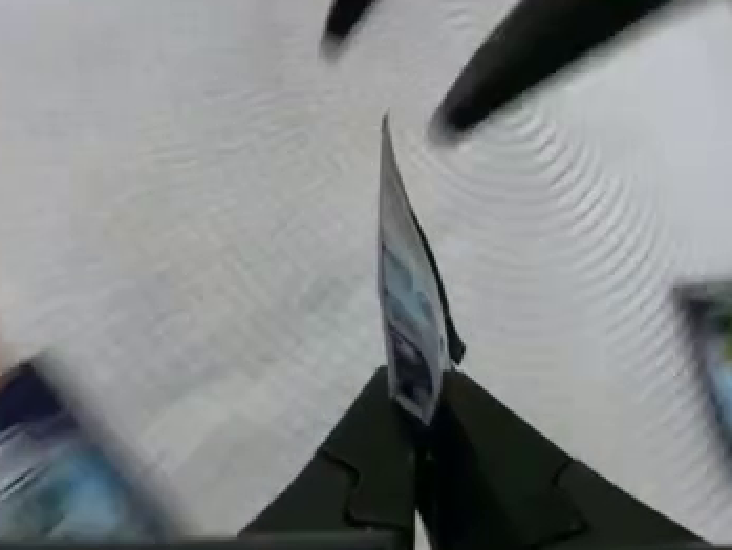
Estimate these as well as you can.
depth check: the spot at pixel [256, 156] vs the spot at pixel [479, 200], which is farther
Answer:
the spot at pixel [479, 200]
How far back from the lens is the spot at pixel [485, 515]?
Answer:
around 2.9 in
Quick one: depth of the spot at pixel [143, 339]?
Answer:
around 6.7 in
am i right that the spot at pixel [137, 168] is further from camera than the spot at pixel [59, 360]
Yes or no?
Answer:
yes
